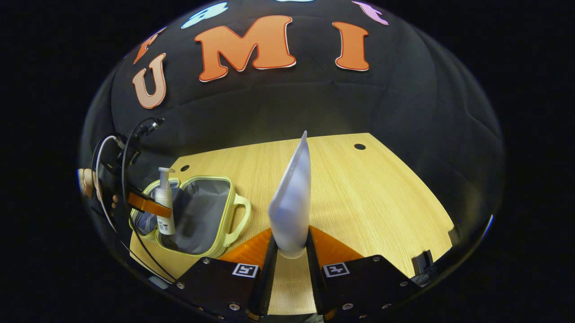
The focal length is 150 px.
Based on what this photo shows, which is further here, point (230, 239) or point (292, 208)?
point (230, 239)

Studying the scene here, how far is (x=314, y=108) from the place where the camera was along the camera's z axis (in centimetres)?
55.3

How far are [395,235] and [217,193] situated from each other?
539mm

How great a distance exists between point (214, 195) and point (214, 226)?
0.414 ft

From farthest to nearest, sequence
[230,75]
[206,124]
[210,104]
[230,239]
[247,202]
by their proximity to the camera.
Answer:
[206,124] > [210,104] > [230,75] > [247,202] > [230,239]

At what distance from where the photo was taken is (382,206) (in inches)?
13.02

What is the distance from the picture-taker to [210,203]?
390 millimetres

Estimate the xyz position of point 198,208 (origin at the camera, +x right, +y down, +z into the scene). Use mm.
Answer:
(-282, 153, 370)

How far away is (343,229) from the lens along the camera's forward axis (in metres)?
0.30

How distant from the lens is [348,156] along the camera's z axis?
0.54 metres

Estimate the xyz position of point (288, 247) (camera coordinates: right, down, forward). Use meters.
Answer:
(0.000, 0.078, 0.104)

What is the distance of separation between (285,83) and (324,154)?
34.8cm

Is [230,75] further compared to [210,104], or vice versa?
[210,104]

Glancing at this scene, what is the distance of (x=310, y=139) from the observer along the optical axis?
26.09 inches

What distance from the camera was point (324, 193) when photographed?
406 mm

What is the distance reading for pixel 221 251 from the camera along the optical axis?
245 mm

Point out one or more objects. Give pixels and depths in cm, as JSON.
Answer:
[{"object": "white tube", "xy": [293, 202], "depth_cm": 9.1}, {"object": "suitcase", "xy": [202, 215], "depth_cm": 35.1}]

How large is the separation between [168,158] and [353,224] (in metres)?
0.96
